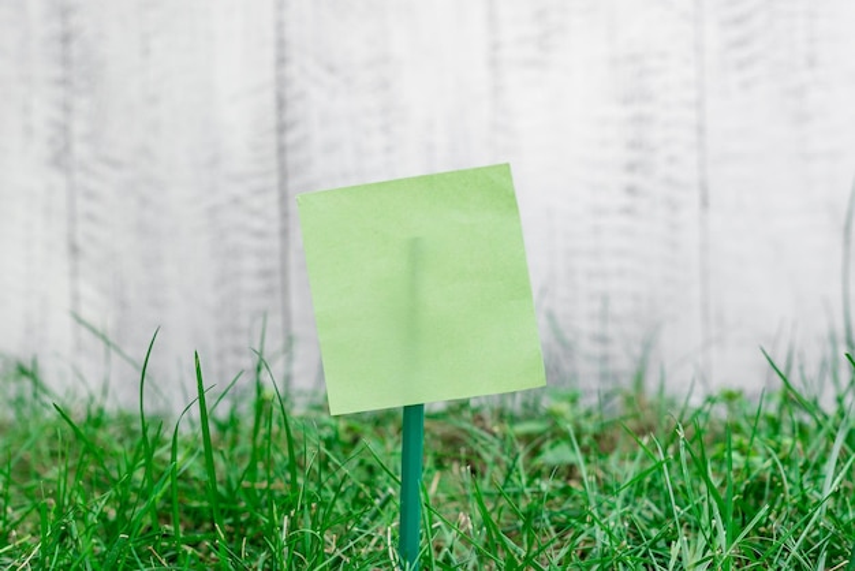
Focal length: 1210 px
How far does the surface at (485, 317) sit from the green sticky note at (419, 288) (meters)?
That's roughly 0.025 meters.
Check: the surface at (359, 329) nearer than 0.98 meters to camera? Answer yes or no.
yes
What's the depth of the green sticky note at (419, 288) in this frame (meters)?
Around 0.413 meters.
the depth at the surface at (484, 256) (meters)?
Around 0.413 meters.
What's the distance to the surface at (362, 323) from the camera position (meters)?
Somewhere near 0.414 meters.
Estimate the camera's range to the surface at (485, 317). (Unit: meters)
It's 0.416 meters away.
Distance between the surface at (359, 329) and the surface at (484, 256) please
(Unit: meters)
I get 0.050 meters.
